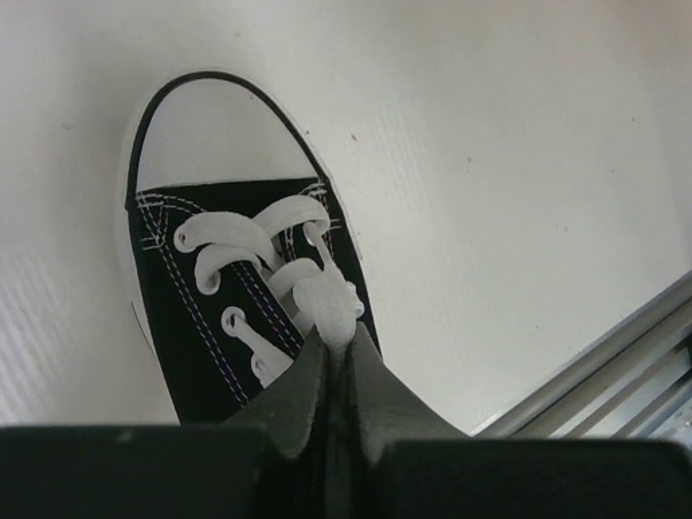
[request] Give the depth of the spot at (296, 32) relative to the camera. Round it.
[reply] The camera is 11 in from the spot at (296, 32).
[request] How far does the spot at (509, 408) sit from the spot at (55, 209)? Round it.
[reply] ~12 in
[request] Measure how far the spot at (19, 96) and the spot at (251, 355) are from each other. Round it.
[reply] About 6 in apart.
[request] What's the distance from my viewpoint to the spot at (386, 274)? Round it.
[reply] About 12 in.
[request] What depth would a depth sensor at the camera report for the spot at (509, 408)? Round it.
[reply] Roughly 14 in.
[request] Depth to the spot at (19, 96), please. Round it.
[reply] Roughly 9 in.
